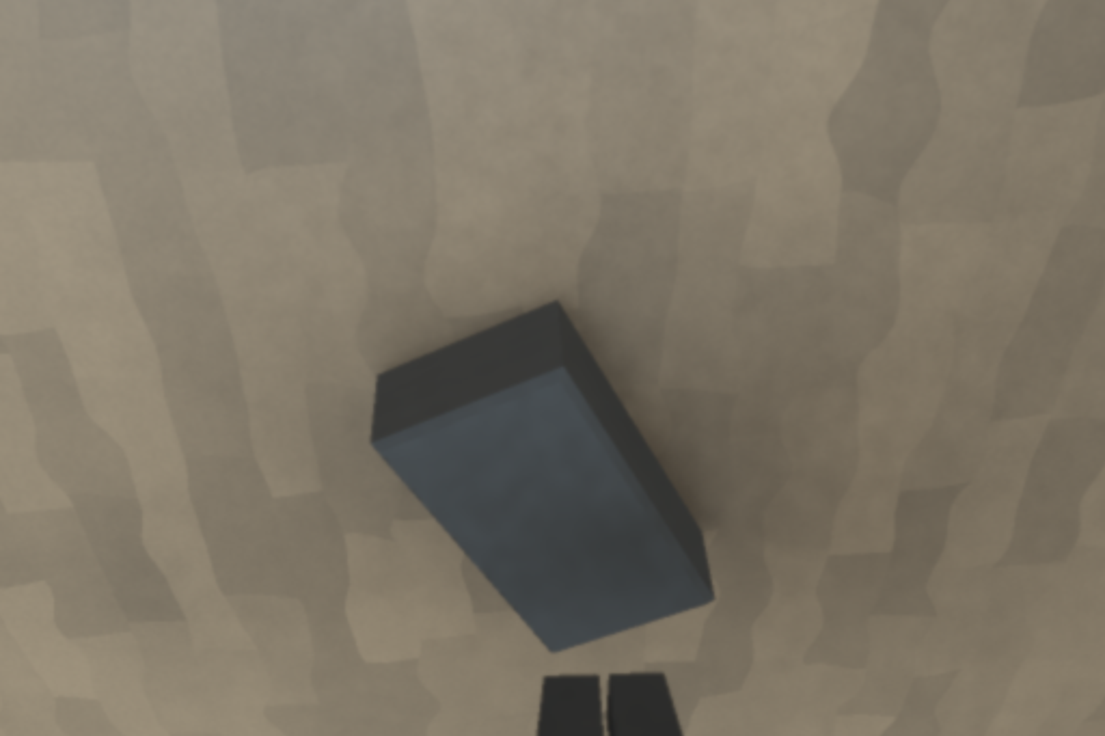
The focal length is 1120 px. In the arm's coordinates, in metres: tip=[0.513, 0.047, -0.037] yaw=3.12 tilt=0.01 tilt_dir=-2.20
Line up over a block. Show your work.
Block: pixel (542, 480)
Spot straight below the gripper: (581, 467)
Offset right in the image ≈ -0.005 m
Offset up in the image ≈ -0.002 m
Image right, in the arm's axes = (cos(yaw), sin(yaw)) = (cos(3.12), sin(3.12)) = (-1.000, 0.022)
Image up, in the arm's axes = (-sin(yaw), cos(yaw)) = (-0.022, -1.000)
Move = offset right · image right + offset up · image up = -0.005 · (-1.000, 0.022) + (-0.002) · (-0.022, -1.000) = (0.005, 0.002) m
Target = tip + move = (0.513, 0.047) + (0.005, 0.002) = (0.518, 0.049) m
Length of the move = √(0.005² + 0.002²) = 0.005 m
Already lined up (within 0.02 m)? 0.005 < 0.02, so yes
